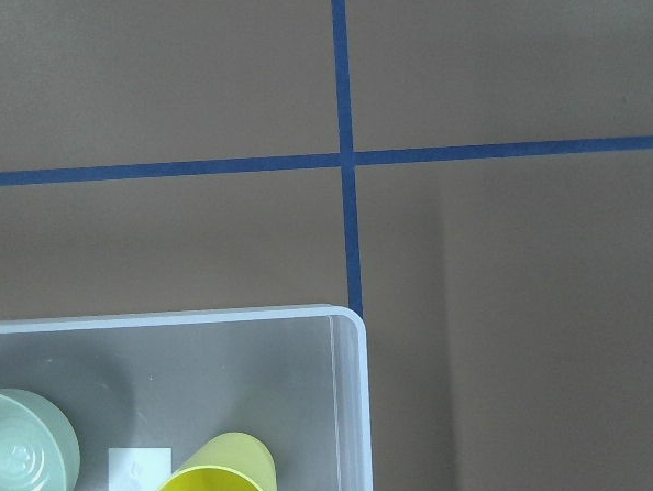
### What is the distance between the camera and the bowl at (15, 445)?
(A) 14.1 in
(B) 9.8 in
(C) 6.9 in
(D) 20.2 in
A

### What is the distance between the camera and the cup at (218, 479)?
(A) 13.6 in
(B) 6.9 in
A

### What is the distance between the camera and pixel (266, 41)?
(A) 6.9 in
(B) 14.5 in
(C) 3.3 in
B

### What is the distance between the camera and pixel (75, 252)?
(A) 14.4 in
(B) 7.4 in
A

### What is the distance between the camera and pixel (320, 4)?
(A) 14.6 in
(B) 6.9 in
A

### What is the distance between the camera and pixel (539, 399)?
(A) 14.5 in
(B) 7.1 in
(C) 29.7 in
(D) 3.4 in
A

